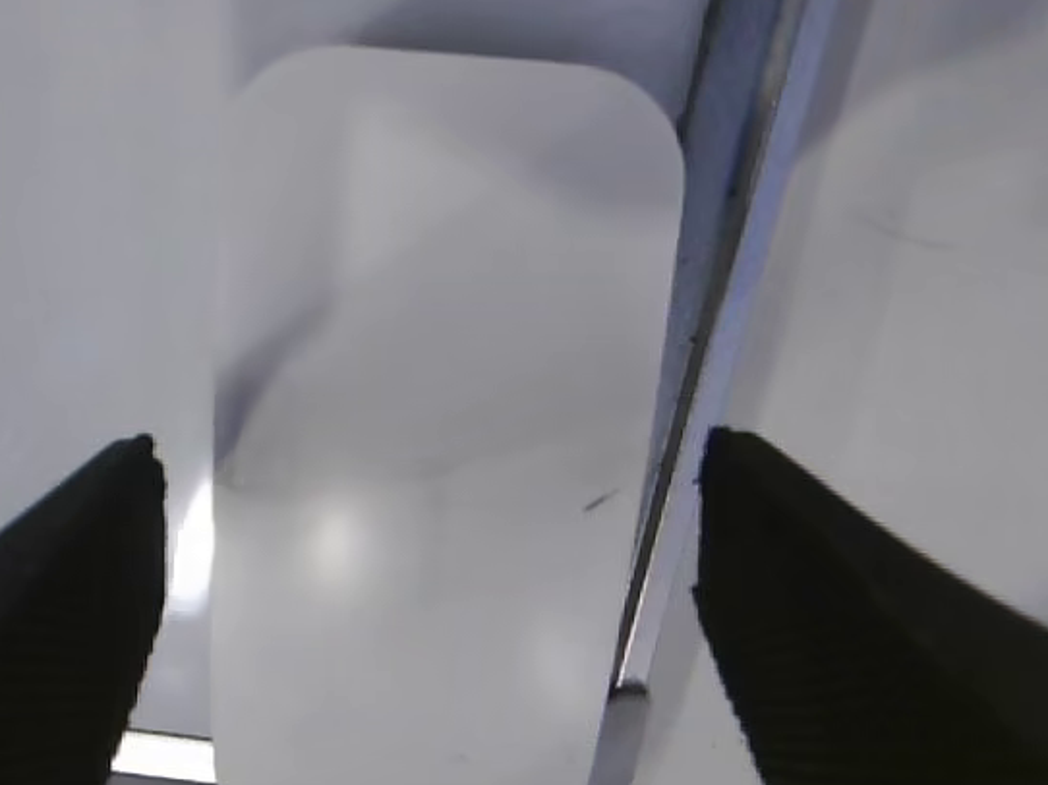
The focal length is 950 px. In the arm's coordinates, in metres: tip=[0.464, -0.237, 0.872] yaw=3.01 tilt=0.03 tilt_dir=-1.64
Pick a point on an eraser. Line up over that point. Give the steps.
Eraser: pixel (441, 449)
Where the gripper would land: (424, 417)
Error right in the image ≈ 0.003 m
Error up in the image ≈ -0.005 m
Image right, in the arm's axes = (cos(yaw), sin(yaw)) = (cos(3.01), sin(3.01)) = (-0.991, 0.131)
Image up, in the arm's axes = (-sin(yaw), cos(yaw)) = (-0.131, -0.991)
Move = error right × image right + error up × image up = 0.003 × (-0.991, 0.131) + (-0.005) × (-0.131, -0.991) = (-0.002, 0.005) m
Goal = tip + move = (0.464, -0.237) + (-0.002, 0.005) = (0.462, -0.232) m
Distance to move = √((-0.002)² + 0.005²) = 0.005 m
Lined up already (within 0.02 m)? 0.005 < 0.02, so yes
